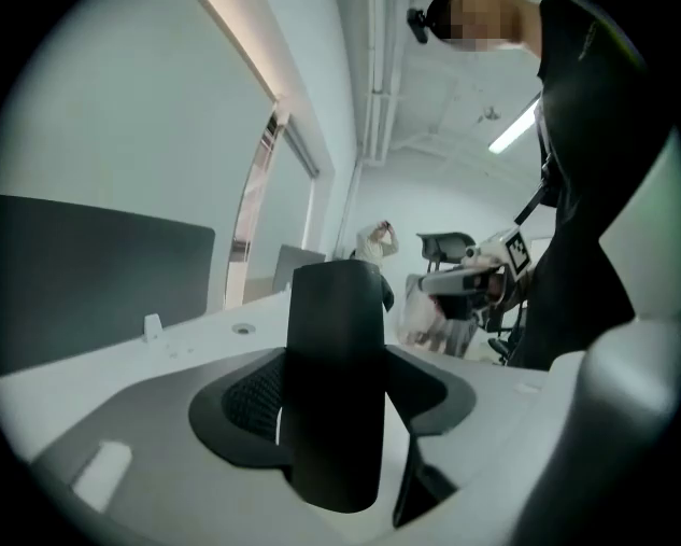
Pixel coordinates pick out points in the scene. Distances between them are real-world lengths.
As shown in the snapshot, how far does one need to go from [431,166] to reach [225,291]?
11.860 feet

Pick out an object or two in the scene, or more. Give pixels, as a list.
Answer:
- glasses case (335,387)

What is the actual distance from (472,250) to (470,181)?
359.1cm

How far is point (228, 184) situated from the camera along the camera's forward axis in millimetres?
505

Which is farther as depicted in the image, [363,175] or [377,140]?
[363,175]

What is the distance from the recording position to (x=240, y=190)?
1.887 feet

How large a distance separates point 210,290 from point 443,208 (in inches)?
130.60

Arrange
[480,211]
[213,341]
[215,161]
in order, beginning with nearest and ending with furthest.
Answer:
[213,341] < [215,161] < [480,211]

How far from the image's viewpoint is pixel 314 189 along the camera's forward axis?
142.9 centimetres

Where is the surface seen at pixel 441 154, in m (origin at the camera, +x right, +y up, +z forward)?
(1.884, 2.200, 2.325)

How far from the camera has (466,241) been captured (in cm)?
59.0

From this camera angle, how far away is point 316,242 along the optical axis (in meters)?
1.449

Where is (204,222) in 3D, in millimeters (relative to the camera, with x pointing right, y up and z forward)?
(-473, 176, 454)

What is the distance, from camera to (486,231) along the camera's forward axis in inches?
93.51

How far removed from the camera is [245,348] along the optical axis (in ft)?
1.092

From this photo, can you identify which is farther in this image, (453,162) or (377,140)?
(453,162)

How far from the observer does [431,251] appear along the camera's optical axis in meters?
0.807

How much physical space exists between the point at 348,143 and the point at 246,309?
6.792ft
